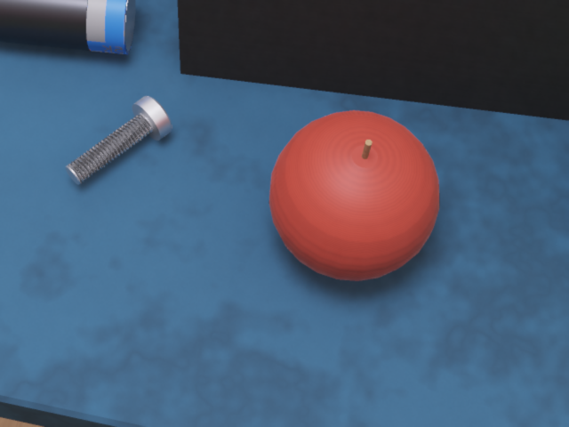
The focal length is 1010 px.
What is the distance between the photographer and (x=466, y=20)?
1.337 ft

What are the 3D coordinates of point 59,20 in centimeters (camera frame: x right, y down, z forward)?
(-9.7, -8.3, 43.7)

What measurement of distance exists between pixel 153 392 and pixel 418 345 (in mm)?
107

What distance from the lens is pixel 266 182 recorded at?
438 mm

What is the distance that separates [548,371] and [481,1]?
0.15m

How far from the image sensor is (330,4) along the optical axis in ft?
1.33

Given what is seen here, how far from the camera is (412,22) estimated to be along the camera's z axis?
1.352 ft

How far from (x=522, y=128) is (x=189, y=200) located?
0.15 metres

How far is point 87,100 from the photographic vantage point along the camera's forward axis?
0.45m

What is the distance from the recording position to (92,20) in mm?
437

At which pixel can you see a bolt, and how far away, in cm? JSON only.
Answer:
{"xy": [123, 139], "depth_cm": 42.8}

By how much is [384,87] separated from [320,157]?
0.297ft

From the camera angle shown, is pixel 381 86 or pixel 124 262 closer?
pixel 124 262

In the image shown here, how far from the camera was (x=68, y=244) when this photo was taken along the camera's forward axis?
419 mm

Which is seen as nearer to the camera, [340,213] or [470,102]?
[340,213]

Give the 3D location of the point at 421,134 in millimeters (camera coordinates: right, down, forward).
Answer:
(62, -35, 455)

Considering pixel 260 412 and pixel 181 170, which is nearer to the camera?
pixel 260 412

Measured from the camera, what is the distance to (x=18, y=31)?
441 millimetres
